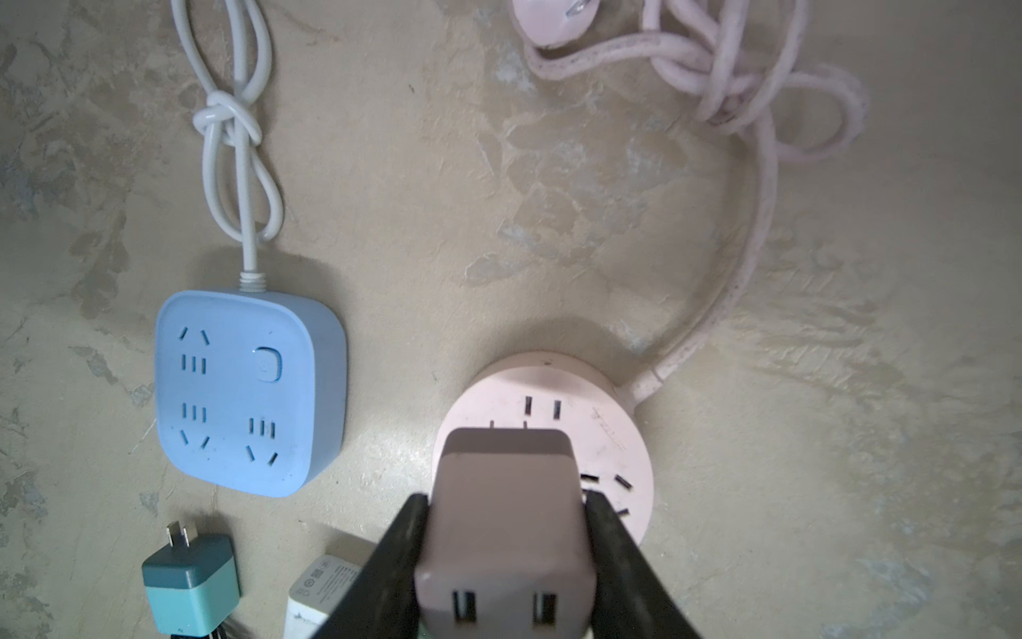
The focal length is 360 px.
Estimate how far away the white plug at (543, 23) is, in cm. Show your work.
True span ≈ 3.2 cm
Edge pixels: (514, 23), (591, 23)
Span in the image = 591 - 514 = 77 px
Depth = focal length × true span / span in the image = 360 × 3.2 / 77 = 15.0 cm
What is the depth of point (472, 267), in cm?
18.6
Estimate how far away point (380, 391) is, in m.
0.202
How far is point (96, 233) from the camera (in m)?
0.228
